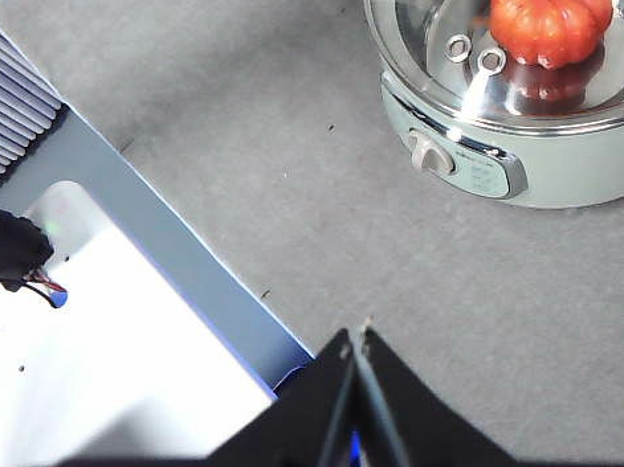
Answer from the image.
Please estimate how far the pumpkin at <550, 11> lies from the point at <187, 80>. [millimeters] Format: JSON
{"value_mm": 357}
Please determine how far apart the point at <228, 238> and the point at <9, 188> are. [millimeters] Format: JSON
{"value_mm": 1432}
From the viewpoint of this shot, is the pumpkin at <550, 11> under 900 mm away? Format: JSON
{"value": true}
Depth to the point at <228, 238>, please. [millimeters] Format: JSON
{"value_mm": 529}
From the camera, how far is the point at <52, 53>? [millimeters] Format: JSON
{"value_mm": 680}
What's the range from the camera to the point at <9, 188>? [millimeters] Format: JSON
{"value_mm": 1734}
